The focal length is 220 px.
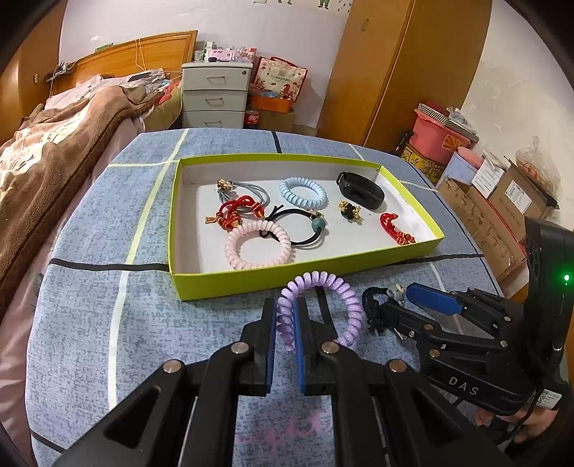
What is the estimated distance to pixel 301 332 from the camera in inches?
3.50

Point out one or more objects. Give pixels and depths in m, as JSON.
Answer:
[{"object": "table", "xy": [108, 216], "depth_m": 0.173}]

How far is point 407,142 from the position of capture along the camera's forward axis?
0.946 m

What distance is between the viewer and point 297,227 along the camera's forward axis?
21.2 centimetres

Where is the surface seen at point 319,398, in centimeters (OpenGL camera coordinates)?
(2.3, -9.8, -11.8)

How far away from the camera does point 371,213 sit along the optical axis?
25.4 centimetres

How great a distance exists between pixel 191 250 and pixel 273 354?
122 mm

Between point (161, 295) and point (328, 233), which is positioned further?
point (328, 233)

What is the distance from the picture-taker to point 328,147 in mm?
360

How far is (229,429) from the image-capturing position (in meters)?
0.043

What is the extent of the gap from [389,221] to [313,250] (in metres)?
0.106

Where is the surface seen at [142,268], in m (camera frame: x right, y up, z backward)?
(-0.113, -0.017, -0.150)

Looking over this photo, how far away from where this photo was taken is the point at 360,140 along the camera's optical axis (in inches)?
40.63

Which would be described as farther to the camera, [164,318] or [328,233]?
[328,233]

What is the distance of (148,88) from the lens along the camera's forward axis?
86.6 centimetres

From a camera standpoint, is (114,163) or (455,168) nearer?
(114,163)

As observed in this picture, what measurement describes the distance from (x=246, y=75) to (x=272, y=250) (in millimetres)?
1220

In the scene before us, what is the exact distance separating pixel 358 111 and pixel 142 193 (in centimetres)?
120.9
